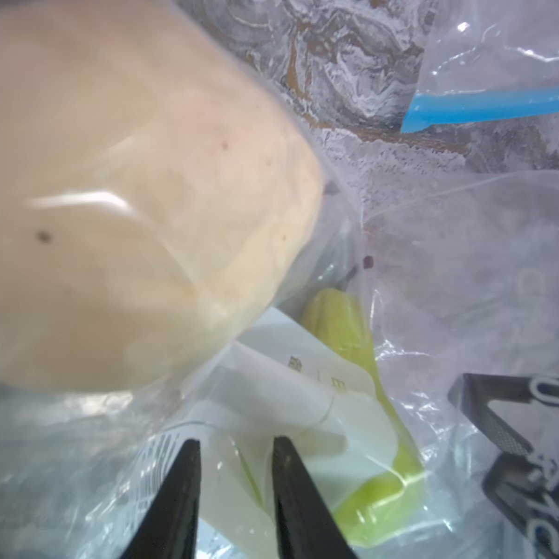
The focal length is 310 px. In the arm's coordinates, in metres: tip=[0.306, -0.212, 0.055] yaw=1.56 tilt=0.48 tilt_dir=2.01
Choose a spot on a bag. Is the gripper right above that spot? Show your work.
Bag: pixel (485, 37)
Where the gripper would land: (195, 375)
Error right in the image ≈ 0.157 m
Error up in the image ≈ 0.139 m
Image right, in the arm's axes = (cos(yaw), sin(yaw)) = (cos(1.56), sin(1.56)) = (0.011, 1.000)
Image up, in the arm's axes = (-sin(yaw), cos(yaw)) = (-1.000, 0.011)
Move = error right × image right + error up × image up = 0.157 × (0.011, 1.000) + 0.139 × (-1.000, 0.011) = (-0.137, 0.159) m
Target = tip + move = (0.306, -0.212) + (-0.137, 0.159) = (0.169, -0.053) m
Length of the move = √((-0.137)² + 0.159²) = 0.210 m
Lined up (within 0.02 m)? 0.210 ≥ 0.02, so no
